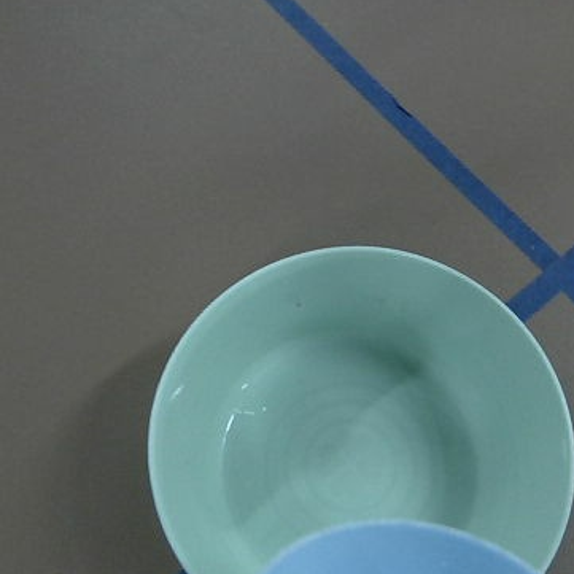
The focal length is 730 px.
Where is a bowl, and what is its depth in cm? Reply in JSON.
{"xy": [356, 383], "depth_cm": 25.4}
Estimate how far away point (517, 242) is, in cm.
28.4
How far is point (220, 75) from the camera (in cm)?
30.4
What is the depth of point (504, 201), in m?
0.29
